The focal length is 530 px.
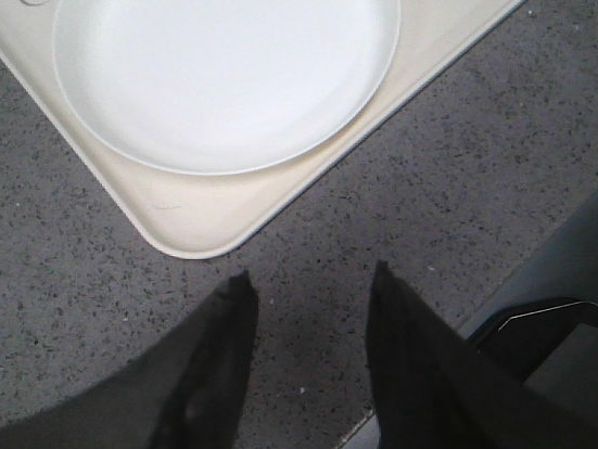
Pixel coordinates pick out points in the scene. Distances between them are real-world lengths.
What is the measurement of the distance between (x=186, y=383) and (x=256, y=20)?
0.260 meters

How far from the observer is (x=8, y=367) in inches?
10.12

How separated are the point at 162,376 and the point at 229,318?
0.98 inches

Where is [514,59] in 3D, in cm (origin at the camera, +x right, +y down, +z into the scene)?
(11.5, -8.8, 27.7)

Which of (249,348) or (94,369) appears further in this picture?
(94,369)

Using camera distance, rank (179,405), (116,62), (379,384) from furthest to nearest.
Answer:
(116,62) → (379,384) → (179,405)

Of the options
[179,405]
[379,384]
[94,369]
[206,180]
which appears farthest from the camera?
[206,180]

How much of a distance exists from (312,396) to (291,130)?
0.130 m

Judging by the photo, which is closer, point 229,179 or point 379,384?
point 379,384

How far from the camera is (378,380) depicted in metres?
0.118

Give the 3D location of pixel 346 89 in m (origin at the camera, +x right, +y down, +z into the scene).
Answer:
(0.025, -0.072, 0.278)

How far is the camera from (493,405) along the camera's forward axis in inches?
2.87

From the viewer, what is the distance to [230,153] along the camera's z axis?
275 mm

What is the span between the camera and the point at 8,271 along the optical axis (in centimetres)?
27.1

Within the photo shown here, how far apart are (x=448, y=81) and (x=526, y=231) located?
0.289ft

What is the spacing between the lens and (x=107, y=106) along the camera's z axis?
11.45 inches

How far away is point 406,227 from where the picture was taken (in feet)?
0.842

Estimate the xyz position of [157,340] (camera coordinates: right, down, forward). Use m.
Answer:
(-0.065, 0.053, 0.253)

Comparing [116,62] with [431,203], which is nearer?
[431,203]

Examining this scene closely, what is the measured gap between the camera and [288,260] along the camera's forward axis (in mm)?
258

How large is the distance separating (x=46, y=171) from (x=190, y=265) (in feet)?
0.317

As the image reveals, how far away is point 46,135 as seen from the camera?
0.293 metres

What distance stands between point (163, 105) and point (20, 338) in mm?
135
